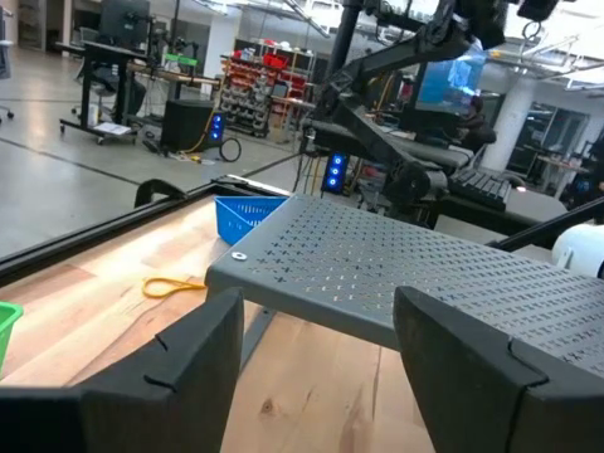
[INFO] pixel (x=155, y=181) vs pixel (x=365, y=290) nearer: Pixel (x=365, y=290).
[INFO] depth difference (pixel (x=400, y=28) farther than pixel (x=594, y=243)): 72.6 cm.
[INFO] nearer to lens (pixel (x=351, y=297) / pixel (x=155, y=193)): Pixel (x=351, y=297).
